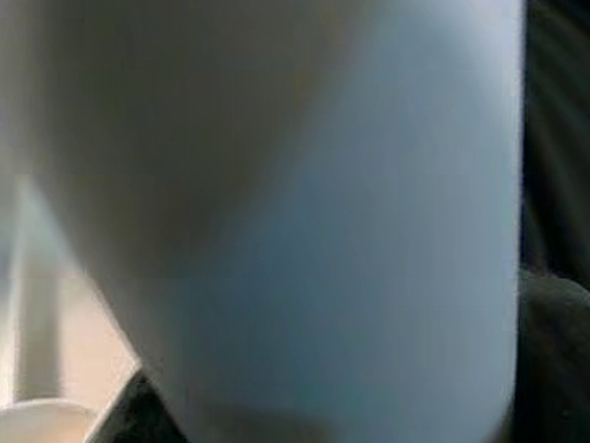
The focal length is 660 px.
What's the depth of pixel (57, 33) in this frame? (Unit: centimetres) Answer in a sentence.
In this image, the depth of pixel (57, 33) is roughly 5.4 centimetres.
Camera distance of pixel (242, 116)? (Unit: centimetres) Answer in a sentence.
The estimated depth of pixel (242, 116) from the camera is 5.5 centimetres.
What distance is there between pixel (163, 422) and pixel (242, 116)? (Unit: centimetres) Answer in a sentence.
In the real scene, pixel (163, 422) and pixel (242, 116) are separated by 3.1 centimetres, point to point.
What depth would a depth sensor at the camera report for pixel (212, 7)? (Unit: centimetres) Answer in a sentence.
From the viewpoint of this photo, pixel (212, 7) is 5.0 centimetres away.
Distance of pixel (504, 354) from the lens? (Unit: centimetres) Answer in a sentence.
From where the picture was taken, pixel (504, 354) is about 6.3 centimetres away.
